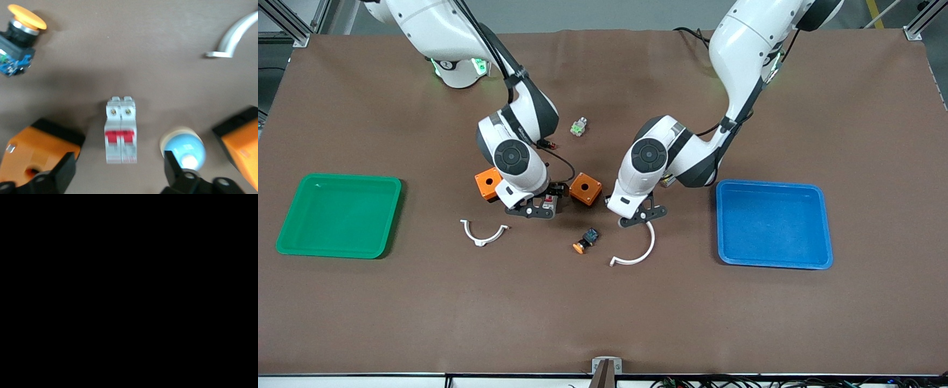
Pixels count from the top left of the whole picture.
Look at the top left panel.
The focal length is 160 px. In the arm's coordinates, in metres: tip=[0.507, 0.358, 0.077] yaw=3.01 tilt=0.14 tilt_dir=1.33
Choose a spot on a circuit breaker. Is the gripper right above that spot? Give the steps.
Circuit breaker: pixel (121, 130)
Where the gripper would land: (120, 147)
Error right in the picture ≈ 0.001 m
Error up in the picture ≈ 0.020 m
Picture right, in the arm's axes = (cos(yaw), sin(yaw)) = (cos(3.01), sin(3.01)) = (-0.991, 0.131)
Picture up, in the arm's axes = (-sin(yaw), cos(yaw)) = (-0.131, -0.991)
Move = error right × picture right + error up × picture up = 0.001 × (-0.991, 0.131) + 0.020 × (-0.131, -0.991) = (-0.004, -0.020) m
New position = tip + move = (0.507, 0.358) + (-0.004, -0.020) = (0.503, 0.338) m
Length of the move = √((-0.004)² + (-0.020)²) = 0.02040 m
Lined up (within 0.02 m)? 0.02040 ≥ 0.02, so no
